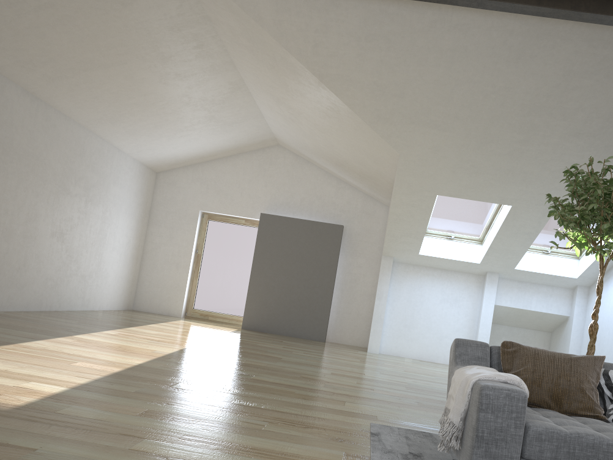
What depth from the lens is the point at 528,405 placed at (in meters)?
2.71

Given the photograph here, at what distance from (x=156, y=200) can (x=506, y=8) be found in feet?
26.5

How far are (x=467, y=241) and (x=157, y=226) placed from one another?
19.8 ft

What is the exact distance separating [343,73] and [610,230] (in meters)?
3.55

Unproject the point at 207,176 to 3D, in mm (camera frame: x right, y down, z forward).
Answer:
(-1964, -1050, 11107)

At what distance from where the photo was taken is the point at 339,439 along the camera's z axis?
10.0 feet

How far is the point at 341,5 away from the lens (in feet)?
17.3

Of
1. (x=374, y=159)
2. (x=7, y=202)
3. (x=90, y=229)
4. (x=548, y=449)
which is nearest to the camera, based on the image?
(x=548, y=449)

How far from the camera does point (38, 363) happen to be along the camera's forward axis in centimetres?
405

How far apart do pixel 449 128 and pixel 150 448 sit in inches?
200

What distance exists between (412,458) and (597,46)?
424 centimetres

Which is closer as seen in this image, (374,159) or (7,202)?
(7,202)

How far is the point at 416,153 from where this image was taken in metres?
6.90

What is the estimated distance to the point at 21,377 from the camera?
3.51 m

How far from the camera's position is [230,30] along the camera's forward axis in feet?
20.8

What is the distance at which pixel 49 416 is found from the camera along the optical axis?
2.72 m

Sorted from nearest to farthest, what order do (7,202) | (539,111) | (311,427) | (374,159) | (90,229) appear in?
(311,427)
(539,111)
(7,202)
(374,159)
(90,229)

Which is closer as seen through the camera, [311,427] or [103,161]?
[311,427]

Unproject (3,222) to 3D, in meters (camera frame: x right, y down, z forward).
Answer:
(-3.71, -0.08, 7.01)

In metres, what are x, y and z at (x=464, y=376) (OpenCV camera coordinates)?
(0.73, 0.68, 2.43)

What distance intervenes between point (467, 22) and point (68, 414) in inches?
180

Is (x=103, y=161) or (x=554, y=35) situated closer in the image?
(x=554, y=35)

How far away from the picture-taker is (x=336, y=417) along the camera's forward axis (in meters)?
3.63
